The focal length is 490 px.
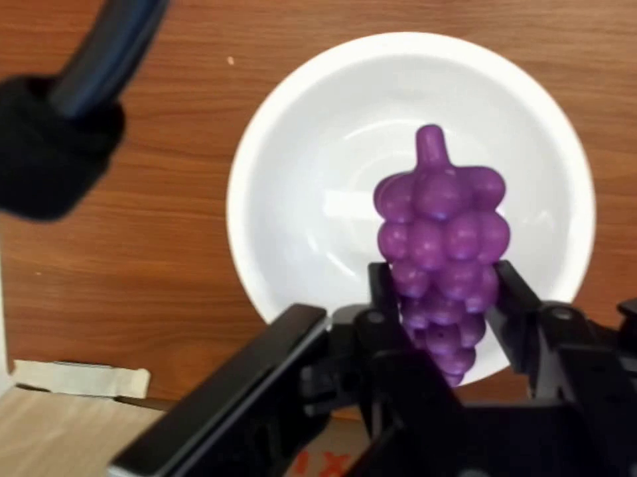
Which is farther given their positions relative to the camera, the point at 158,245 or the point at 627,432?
the point at 158,245

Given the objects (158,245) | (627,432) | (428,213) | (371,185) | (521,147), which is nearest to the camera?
(627,432)

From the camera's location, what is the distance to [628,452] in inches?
2.73

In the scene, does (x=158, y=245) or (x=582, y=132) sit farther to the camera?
(x=158, y=245)

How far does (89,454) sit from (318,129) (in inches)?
11.54

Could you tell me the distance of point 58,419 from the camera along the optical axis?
1.311 ft

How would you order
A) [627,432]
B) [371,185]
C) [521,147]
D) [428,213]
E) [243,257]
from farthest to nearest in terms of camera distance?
[371,185] > [243,257] > [521,147] > [428,213] > [627,432]

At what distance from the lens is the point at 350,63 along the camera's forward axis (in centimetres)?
27.4

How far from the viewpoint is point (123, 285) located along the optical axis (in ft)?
1.36

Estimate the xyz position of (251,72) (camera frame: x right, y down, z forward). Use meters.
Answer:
(-0.048, -0.121, 0.360)

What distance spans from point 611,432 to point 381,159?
11.17 inches

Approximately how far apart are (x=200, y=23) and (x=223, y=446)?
34.3cm

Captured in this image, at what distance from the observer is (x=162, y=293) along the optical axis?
0.41m

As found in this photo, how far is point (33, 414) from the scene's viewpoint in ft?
1.31

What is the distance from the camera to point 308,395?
0.318 ft

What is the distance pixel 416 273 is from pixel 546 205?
0.17m

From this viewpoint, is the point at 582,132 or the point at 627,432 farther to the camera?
the point at 582,132

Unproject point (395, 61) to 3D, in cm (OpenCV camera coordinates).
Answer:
(4.4, -10.0, 27.3)

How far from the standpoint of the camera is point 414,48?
0.26 meters

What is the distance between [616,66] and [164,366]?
1.356ft

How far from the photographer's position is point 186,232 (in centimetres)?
39.4

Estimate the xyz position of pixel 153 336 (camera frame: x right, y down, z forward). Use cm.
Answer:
(-13.6, 8.2, 41.9)

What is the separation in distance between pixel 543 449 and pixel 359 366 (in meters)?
0.04
